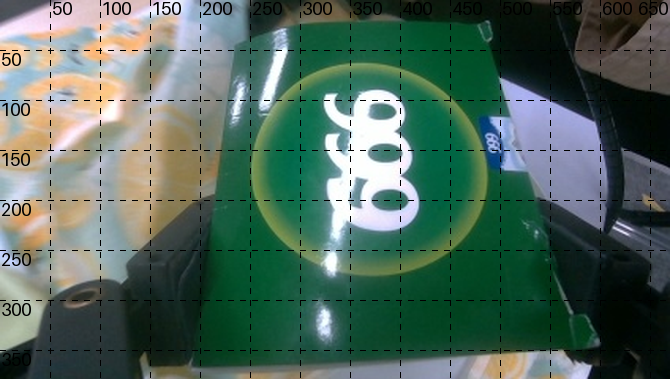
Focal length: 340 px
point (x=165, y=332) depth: 62mm.
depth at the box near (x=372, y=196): 69mm.
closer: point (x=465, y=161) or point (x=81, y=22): Point (x=465, y=161).
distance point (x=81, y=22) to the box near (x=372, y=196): 451mm.
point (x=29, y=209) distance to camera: 216mm.
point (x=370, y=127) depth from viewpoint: 75mm.
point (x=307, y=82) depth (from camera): 78mm.
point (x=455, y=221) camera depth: 67mm.
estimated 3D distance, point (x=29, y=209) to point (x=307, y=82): 236mm.
